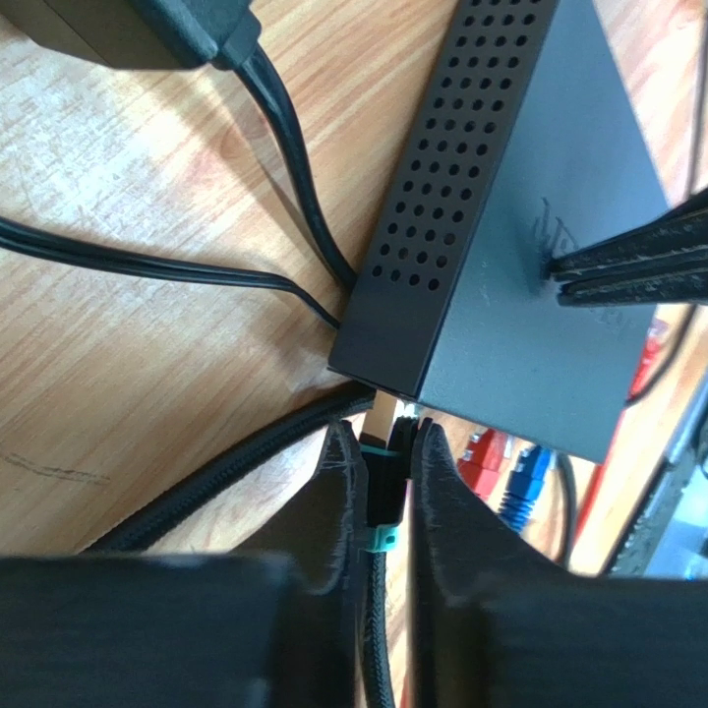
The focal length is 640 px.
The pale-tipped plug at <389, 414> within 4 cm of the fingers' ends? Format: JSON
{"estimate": true}
